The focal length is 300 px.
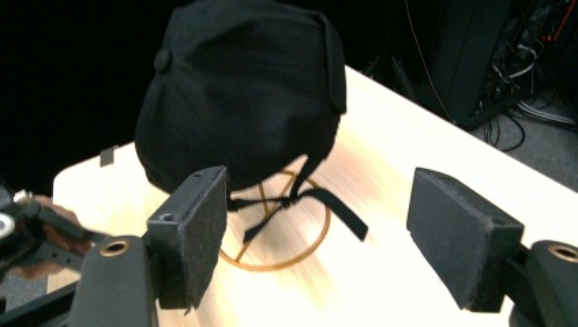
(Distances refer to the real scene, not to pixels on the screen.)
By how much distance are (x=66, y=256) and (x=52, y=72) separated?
3.074 feet

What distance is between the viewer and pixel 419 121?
0.480 metres

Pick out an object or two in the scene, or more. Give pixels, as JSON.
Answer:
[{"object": "thin wire stand", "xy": [277, 263]}]

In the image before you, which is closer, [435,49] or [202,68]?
[202,68]

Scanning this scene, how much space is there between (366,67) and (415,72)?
241 millimetres

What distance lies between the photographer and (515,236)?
0.064 metres

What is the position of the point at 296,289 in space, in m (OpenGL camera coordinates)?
(0.008, -0.134, -0.313)

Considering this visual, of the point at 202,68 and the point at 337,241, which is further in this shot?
the point at 337,241

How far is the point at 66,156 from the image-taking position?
41.40 inches

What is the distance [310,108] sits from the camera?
21.5 centimetres

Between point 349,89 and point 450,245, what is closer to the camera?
point 450,245

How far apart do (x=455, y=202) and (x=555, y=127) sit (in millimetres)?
1837

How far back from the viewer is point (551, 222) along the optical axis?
1.070 feet

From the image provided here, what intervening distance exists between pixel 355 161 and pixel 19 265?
37.4cm

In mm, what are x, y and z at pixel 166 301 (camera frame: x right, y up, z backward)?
(-29, -33, -70)

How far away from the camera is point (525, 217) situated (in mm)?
335

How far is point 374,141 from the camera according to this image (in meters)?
0.462

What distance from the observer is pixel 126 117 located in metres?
1.074
